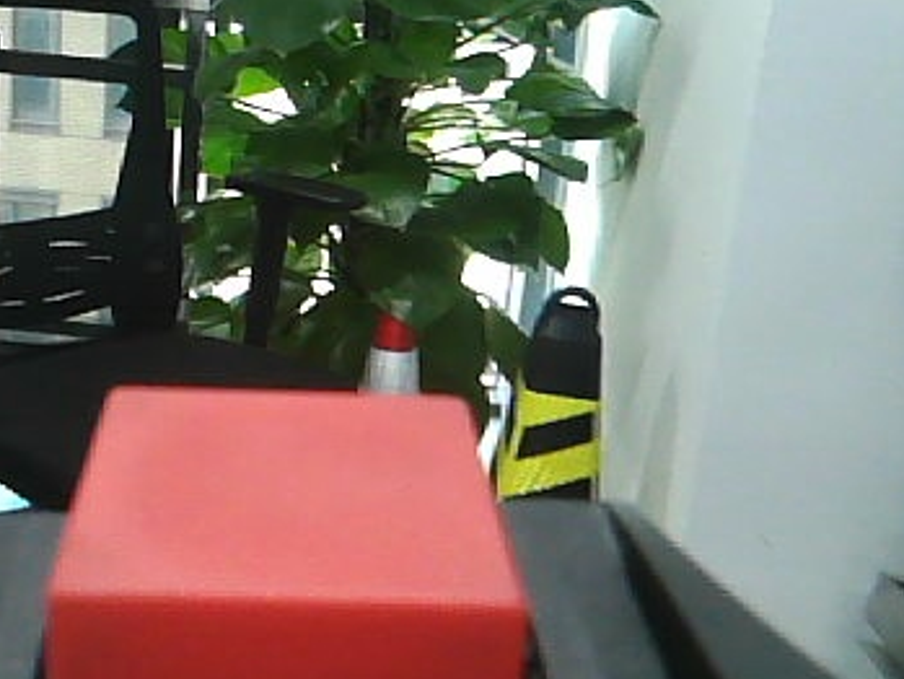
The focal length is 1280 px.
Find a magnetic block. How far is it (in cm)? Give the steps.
Location: (286, 602)
Edges: (47, 647), (527, 647)
Size in pixels = 527 - 47 = 480 px
Physical size ≈ 3.0 cm
Distance from the camera = focal length * physical size / size in pixels = 1280 * 3.0 / 480 = 8.0 cm
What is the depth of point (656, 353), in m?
1.886
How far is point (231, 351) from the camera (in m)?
1.876
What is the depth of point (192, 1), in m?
2.158
